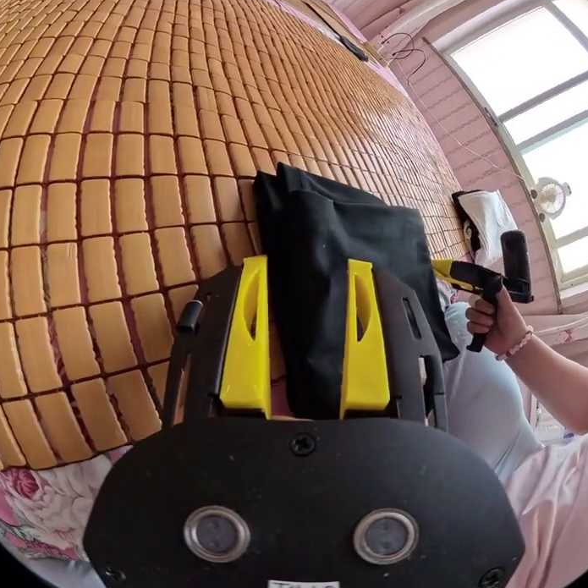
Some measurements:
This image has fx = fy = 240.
Operator: 70cm — is the spot at pixel 491,314 closer than that to the camera? True or false?
Robot: true
Operator: How far does the spot at pixel 141,243 lie from the point of view of this shot? I need it in cm.
Robot: 13.9cm
Operator: Has the spot at pixel 490,299 got more than 60cm of space between it and the camera? True or false?
Robot: false
Operator: Is the spot at pixel 200,261 at less than 30cm from the camera? True or false?
Robot: true
Operator: Can you see whether the spot at pixel 281,96 or the spot at pixel 496,200 is farther from the camera?
Robot: the spot at pixel 496,200
Operator: I want to know how far the spot at pixel 392,55 is from the camera. I need it in cm.
Robot: 85.7cm
